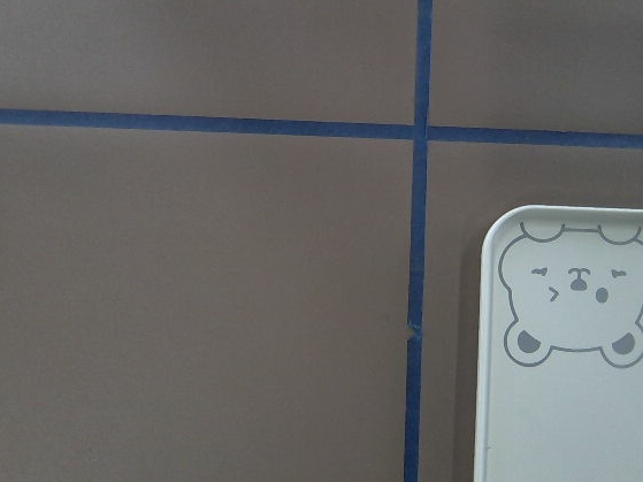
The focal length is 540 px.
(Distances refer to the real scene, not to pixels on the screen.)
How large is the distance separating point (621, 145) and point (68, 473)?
0.439 meters

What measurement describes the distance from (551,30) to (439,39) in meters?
0.079

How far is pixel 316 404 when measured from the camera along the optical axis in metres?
0.366

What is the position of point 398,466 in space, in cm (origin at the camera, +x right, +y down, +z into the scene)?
(5.3, 15.4, 36.7)

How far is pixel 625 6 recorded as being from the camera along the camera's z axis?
365 millimetres

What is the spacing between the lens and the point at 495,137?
1.198ft

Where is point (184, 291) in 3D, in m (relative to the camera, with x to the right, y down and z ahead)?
(-0.092, 0.034, 0.364)

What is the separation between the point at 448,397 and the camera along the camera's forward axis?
1.204 feet

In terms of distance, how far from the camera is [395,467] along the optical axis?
0.367 meters

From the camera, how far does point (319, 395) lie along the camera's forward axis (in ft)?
1.199

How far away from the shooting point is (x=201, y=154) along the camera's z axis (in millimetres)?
363

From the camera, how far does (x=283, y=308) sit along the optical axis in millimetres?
365

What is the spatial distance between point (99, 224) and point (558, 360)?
1.067 ft

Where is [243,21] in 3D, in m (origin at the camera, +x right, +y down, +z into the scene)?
(-0.053, -0.149, 0.362)

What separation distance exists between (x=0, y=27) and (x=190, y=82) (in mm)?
131

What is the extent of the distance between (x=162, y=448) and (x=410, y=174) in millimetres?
249

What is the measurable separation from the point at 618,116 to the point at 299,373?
0.932 ft

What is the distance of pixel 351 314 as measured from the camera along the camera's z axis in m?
0.365
